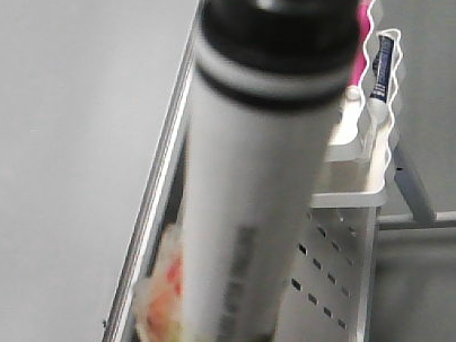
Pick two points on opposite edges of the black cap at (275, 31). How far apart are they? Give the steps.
Real size ≈ 1.5 cm
Opposite edges: (202, 31), (358, 31)
Size in pixels = 358 − 202 = 156 px
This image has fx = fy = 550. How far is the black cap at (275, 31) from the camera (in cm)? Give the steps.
Depth = focal length × real size / size in pixels = 550 × 1.5 / 156 = 5.3 cm
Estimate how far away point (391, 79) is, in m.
0.544
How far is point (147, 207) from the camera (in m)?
0.342
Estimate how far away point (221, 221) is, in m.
0.065
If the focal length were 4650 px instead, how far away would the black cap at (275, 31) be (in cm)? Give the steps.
Depth = focal length × real size / size in pixels = 4650 × 1.5 / 156 = 44.7 cm
